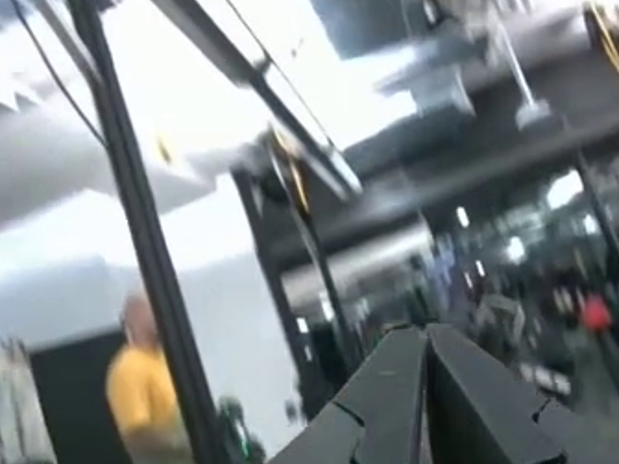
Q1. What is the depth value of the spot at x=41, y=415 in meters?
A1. Looking through the camera, the spot at x=41, y=415 is about 3.21 m away.

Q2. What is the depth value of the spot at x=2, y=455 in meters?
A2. Looking through the camera, the spot at x=2, y=455 is about 2.92 m away.

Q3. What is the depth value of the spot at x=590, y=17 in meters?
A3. Looking through the camera, the spot at x=590, y=17 is about 3.67 m away.

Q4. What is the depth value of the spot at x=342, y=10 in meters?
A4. Looking through the camera, the spot at x=342, y=10 is about 2.84 m away.

